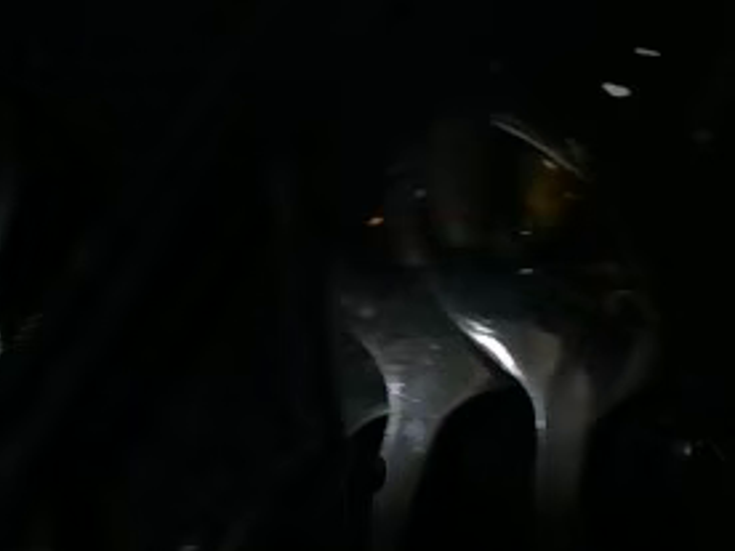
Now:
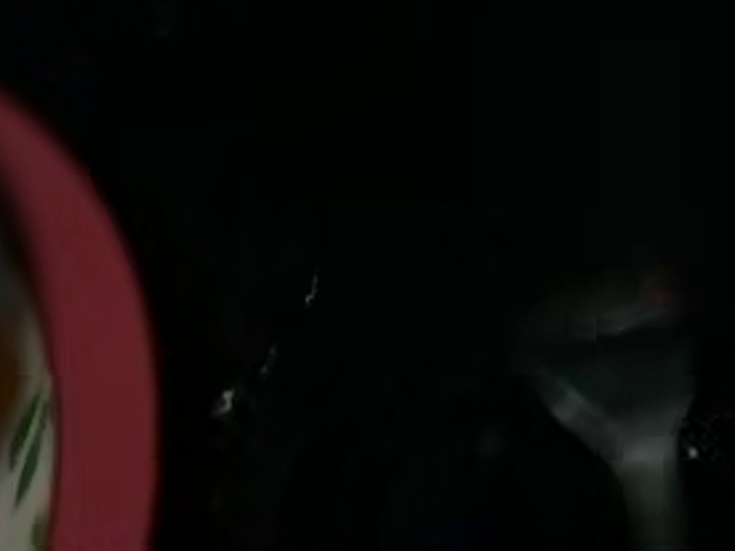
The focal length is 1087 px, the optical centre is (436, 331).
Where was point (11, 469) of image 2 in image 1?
out of view
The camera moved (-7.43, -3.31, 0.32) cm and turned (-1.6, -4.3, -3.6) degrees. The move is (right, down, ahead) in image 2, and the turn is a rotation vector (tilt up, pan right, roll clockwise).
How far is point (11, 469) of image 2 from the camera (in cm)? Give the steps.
Same point in image 1: out of view, so can't triangulate
Depth by eye ≈ 15.9 cm
